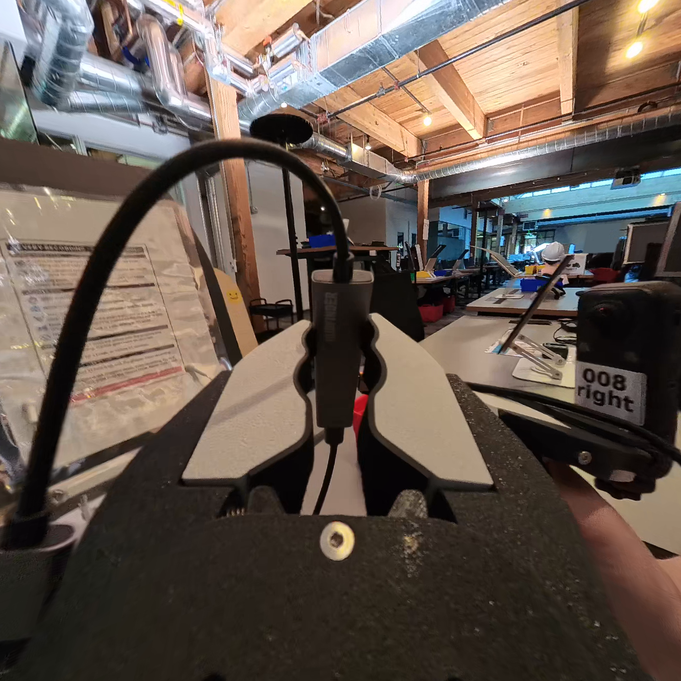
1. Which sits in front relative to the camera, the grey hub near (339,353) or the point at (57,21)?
the grey hub near (339,353)
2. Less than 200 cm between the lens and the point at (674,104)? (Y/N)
N
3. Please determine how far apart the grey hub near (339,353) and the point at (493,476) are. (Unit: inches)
about 2.8 in
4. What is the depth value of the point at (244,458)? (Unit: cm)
about 6.7 cm
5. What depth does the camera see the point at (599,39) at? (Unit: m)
about 3.337 m
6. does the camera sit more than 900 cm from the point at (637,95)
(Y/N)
N
